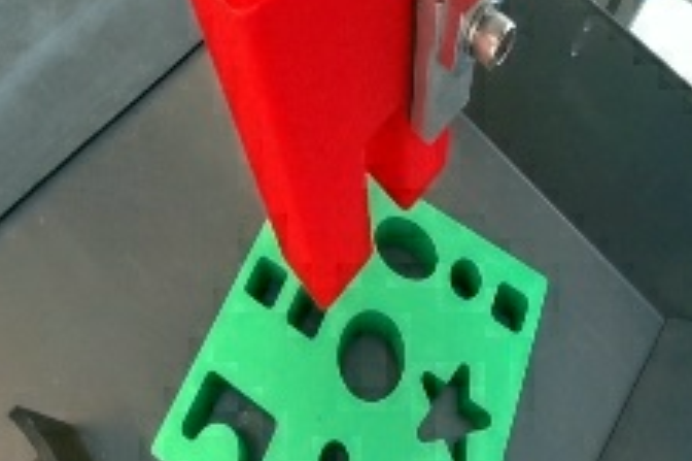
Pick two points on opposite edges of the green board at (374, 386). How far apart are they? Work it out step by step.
Actual size: about 24.0 cm
Edge pixels: (204, 342), (512, 423)
Size in the image = sqrt((512 - 204)^2 + (423 - 342)^2) = 318 px
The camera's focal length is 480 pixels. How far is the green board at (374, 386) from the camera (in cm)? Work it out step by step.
Distance = focal length * actual size / size in the image = 480 * 24.0 / 318 = 36.2 cm
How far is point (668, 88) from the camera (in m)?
0.374
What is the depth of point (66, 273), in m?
0.436
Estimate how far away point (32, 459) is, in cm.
38.1
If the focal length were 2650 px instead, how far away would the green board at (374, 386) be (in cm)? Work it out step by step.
Distance = focal length * actual size / size in the image = 2650 * 24.0 / 318 = 200.0 cm
